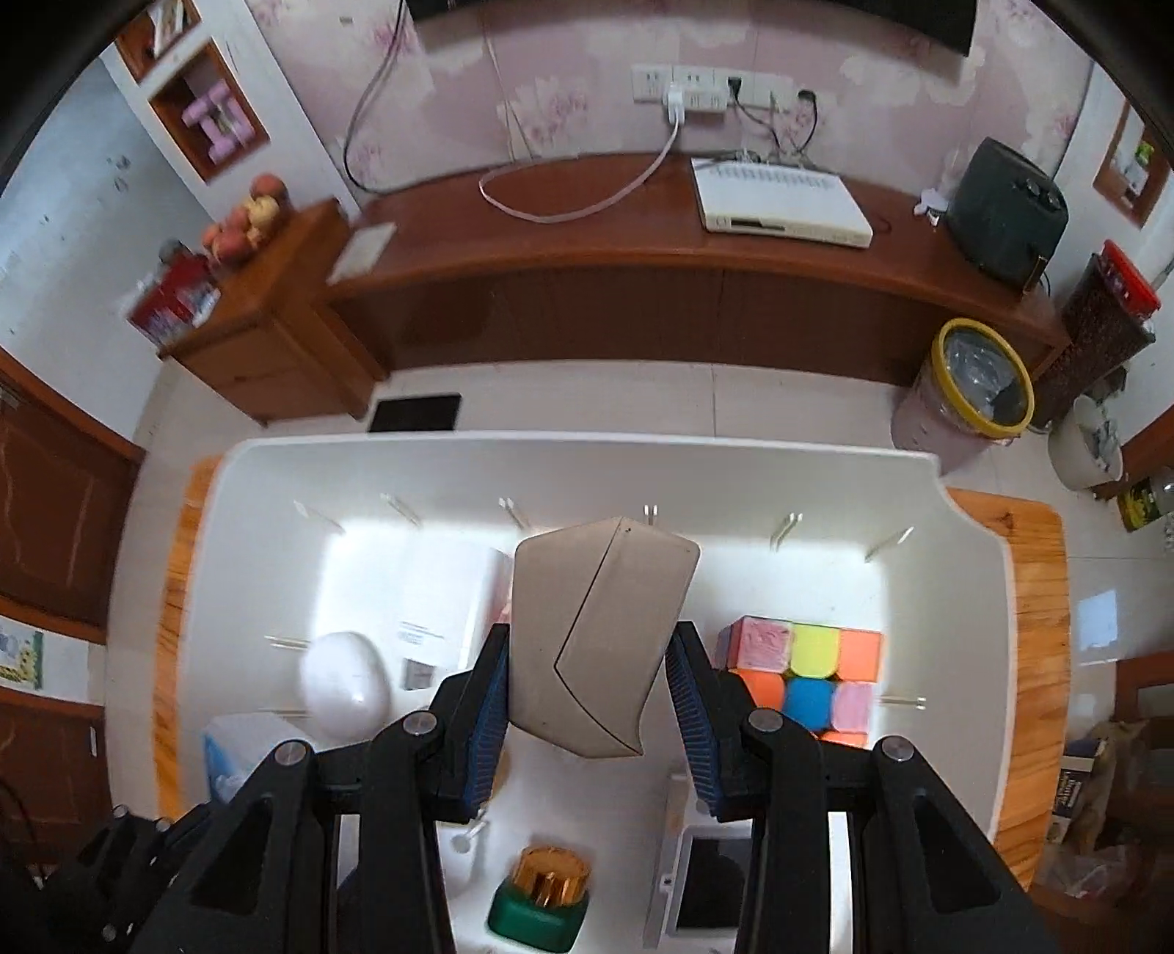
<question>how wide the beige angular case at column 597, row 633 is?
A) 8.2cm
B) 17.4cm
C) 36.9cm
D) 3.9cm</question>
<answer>D)</answer>
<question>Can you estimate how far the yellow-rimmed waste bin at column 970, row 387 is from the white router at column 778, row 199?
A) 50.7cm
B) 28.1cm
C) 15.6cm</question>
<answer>A)</answer>
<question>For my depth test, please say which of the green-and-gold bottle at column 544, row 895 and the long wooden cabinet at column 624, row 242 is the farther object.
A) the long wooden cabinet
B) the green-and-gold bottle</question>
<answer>A)</answer>
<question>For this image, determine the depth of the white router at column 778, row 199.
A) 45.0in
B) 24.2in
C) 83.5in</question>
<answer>B)</answer>
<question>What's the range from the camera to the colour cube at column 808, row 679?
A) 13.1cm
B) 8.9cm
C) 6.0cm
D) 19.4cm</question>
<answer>A)</answer>
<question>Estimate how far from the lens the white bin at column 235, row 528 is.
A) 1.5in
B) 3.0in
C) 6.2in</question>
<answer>C)</answer>
